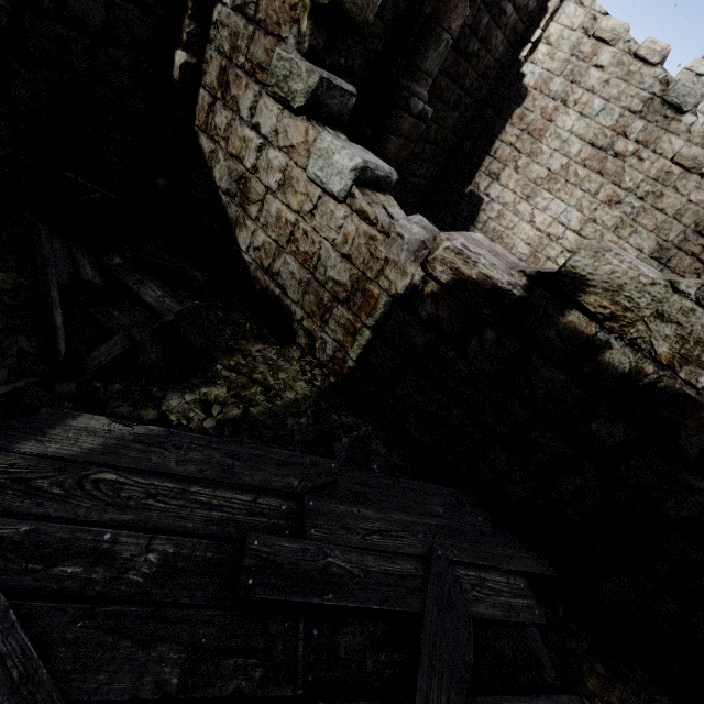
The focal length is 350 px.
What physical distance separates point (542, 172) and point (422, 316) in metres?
9.71

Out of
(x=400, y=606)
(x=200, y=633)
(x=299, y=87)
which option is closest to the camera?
(x=200, y=633)

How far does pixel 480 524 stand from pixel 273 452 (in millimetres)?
2134

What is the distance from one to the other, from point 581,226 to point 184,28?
10457mm

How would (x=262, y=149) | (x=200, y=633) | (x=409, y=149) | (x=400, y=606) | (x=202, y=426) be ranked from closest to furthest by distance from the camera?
(x=200, y=633) → (x=400, y=606) → (x=202, y=426) → (x=262, y=149) → (x=409, y=149)

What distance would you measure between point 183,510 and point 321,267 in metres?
2.93

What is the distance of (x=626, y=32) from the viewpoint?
881 centimetres

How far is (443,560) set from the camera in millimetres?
2836

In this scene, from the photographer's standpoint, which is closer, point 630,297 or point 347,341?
point 630,297

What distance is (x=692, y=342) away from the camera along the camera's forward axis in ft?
8.28

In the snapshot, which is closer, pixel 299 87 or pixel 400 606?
pixel 400 606

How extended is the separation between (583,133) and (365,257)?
9862 millimetres

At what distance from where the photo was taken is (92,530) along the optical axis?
6.89ft

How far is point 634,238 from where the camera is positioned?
957 cm

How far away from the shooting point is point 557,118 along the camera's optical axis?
9961 mm

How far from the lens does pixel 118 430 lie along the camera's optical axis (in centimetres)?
261

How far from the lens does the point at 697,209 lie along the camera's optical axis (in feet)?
28.8

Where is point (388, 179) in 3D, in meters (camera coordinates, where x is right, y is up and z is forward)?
(0.44, 2.03, 4.16)

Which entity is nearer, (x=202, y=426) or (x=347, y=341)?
(x=202, y=426)

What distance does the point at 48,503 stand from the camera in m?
2.12

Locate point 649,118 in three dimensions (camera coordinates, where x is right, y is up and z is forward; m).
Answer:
(7.51, 5.90, 8.88)

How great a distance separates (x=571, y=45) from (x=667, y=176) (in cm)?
436

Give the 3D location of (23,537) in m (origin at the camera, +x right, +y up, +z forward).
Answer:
(-1.82, -1.03, 1.95)
